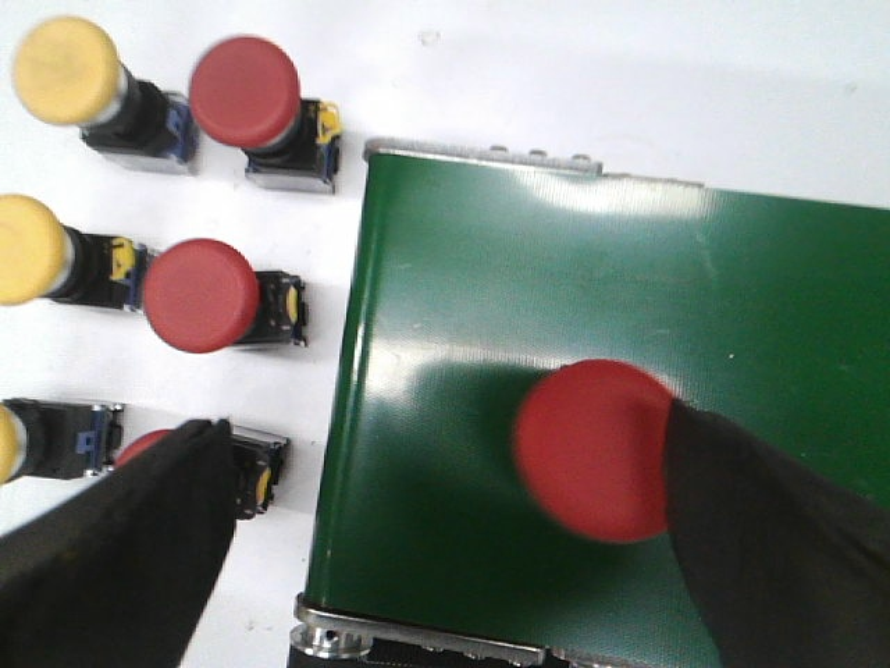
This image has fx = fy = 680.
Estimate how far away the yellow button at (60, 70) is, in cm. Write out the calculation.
True size ≈ 3.7 cm
Edges: (13, 70), (118, 70)
Apparent size = 118 − 13 = 105 px
Distance = focal length × true size ÷ apparent size = 680 × 3.7 ÷ 105 = 24.0 cm
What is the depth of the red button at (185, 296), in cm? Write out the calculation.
True size ≈ 3.8 cm
Edges: (143, 296), (259, 296)
Apparent size = 259 − 143 = 116 px
Distance = focal length × true size ÷ apparent size = 680 × 3.8 ÷ 116 = 22.3 cm
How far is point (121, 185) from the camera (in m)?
0.309
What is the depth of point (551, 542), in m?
0.214
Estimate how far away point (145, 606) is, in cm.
8.3
